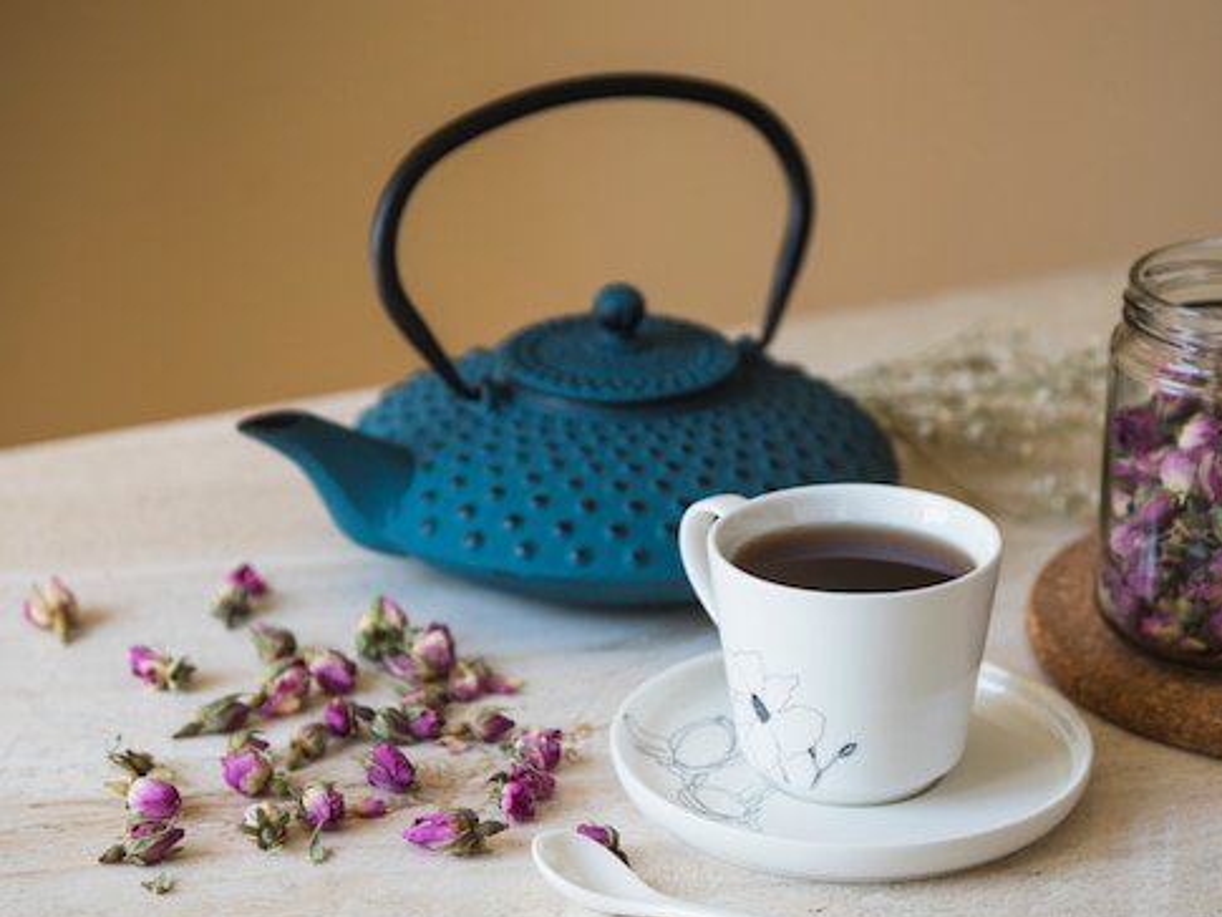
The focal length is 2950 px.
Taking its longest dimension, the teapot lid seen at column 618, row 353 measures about 8.2 centimeters.
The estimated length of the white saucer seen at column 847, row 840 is 13.4 centimeters.
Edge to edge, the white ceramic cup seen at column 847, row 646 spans 8.2 centimeters.
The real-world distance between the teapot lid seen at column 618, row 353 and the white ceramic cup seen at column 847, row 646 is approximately 24.0 centimeters.
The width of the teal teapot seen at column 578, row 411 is 17.4 centimeters.
